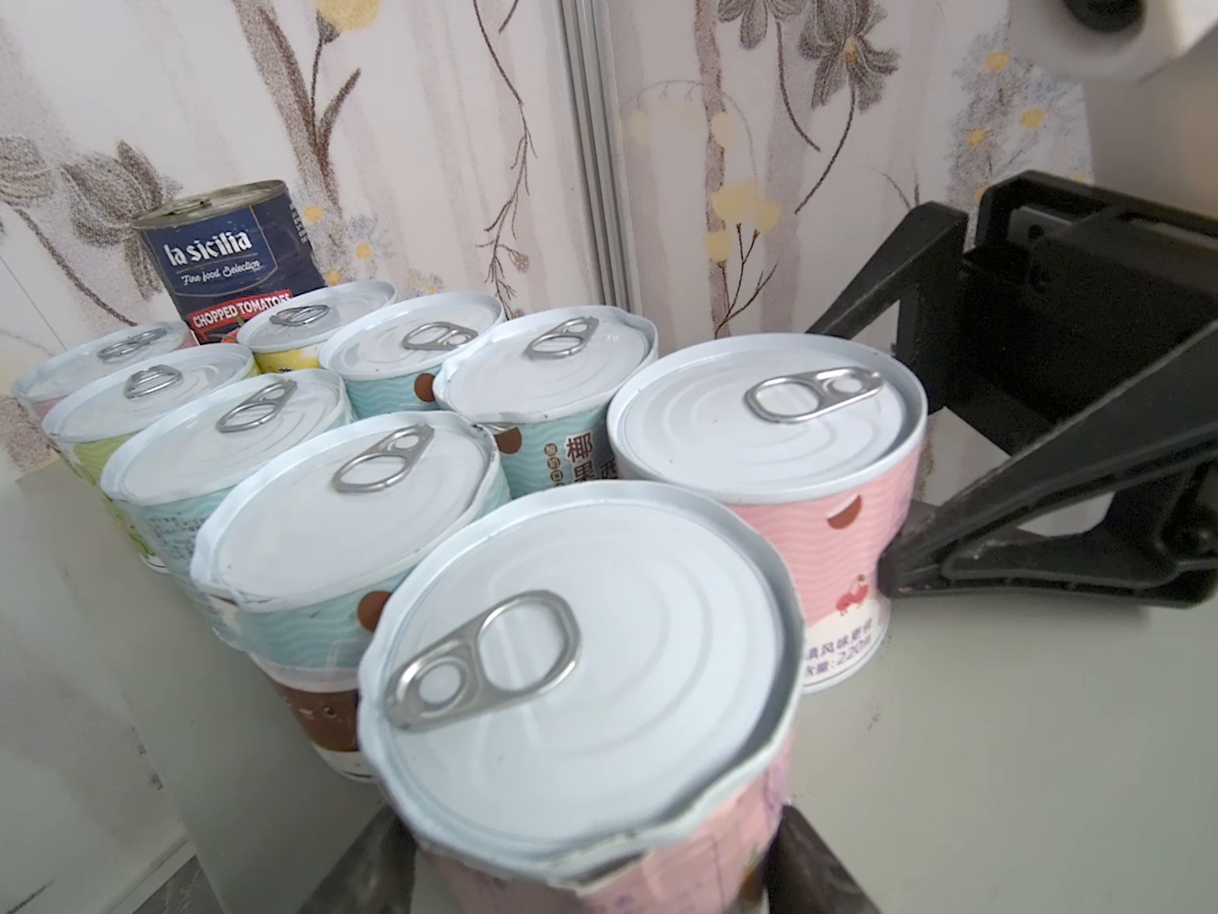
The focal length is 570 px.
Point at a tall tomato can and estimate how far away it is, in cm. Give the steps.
Pixel: (226, 241)
Edges: (166, 287), (298, 217)
Span in the image = sqrt((298 - 166)^2 + (287 - 217)^2) = 149 px
Actual span ≈ 7.1 cm
Depth = focal length * actual span / span in the image = 570 * 7.1 / 149 = 27.2 cm
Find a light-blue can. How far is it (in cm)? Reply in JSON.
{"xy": [535, 378], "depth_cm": 17.3}
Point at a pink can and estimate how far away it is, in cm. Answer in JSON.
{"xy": [783, 424], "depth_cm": 13.5}
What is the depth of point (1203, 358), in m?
0.110
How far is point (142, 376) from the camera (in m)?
0.241
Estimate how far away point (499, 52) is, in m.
0.628
